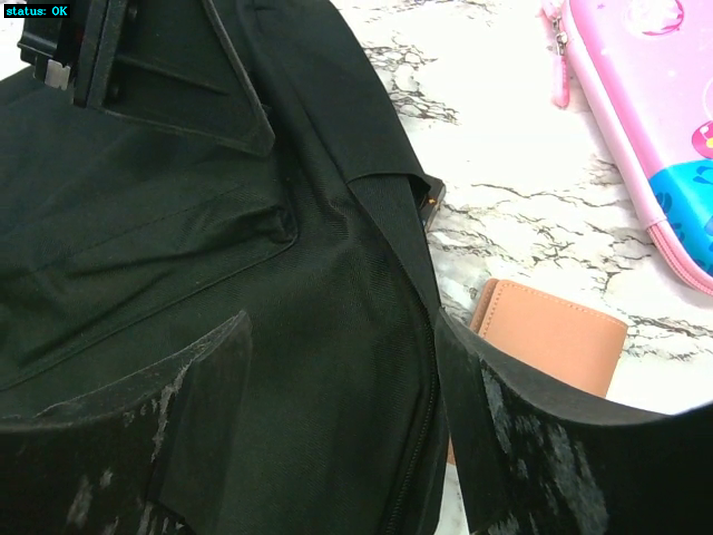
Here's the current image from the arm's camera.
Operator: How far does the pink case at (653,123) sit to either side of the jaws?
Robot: 16.5 cm to the right
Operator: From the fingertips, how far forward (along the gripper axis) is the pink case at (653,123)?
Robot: 12.7 cm
